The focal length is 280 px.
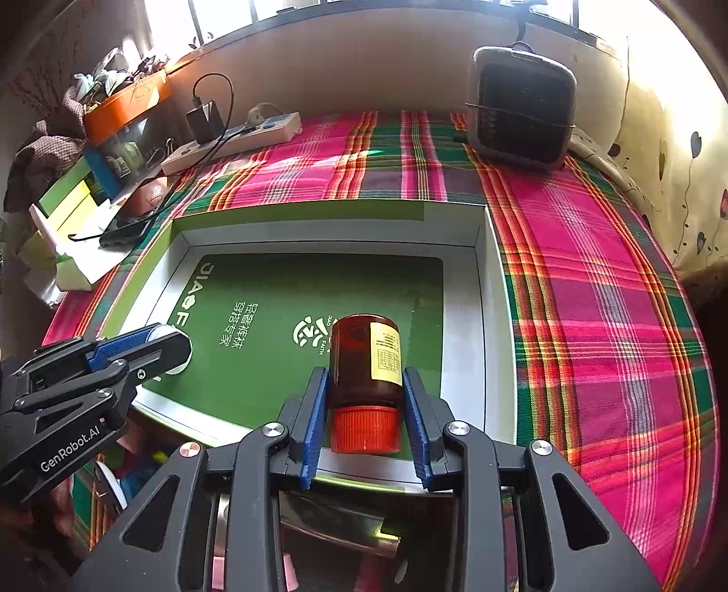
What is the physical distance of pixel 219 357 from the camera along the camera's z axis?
151 mm

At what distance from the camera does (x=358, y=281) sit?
0.171 m

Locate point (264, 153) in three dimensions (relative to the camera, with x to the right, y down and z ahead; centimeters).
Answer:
(-13.1, -20.4, 31.9)

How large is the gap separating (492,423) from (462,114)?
0.447 m

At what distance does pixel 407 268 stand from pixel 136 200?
0.385 meters

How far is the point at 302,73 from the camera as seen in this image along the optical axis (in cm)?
36.2

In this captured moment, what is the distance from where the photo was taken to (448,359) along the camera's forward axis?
5.34 inches

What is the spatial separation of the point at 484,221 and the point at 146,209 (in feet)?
1.259

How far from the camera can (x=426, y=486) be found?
0.065 m

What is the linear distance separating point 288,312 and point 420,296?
0.257 feet

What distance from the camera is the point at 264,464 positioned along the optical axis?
0.205 ft

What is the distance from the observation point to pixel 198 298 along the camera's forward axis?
7.09 inches

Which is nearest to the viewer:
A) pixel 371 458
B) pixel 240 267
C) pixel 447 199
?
pixel 371 458

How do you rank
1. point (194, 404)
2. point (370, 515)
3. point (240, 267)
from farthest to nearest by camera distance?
point (240, 267) → point (194, 404) → point (370, 515)

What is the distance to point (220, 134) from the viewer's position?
36.1cm

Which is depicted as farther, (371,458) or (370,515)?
(371,458)

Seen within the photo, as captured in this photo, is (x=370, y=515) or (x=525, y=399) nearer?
(x=370, y=515)

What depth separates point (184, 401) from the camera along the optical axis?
0.135 metres

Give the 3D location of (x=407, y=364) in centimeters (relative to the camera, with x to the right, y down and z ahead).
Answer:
(2.3, 3.0, 13.7)

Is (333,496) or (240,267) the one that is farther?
(240,267)

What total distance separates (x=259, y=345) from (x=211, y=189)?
0.797ft

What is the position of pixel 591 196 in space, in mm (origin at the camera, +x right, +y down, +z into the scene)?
(256, -122, 215)

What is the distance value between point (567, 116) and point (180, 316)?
1.276 feet
